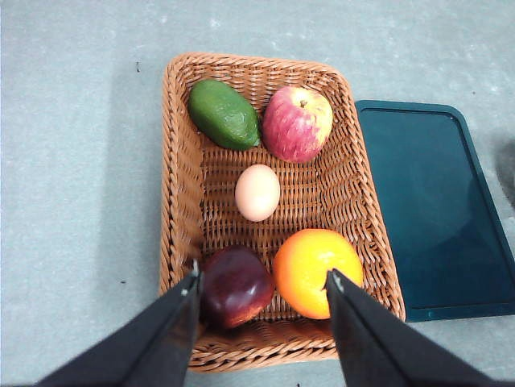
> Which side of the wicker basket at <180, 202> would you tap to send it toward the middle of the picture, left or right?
left
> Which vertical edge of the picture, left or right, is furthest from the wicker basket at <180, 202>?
right
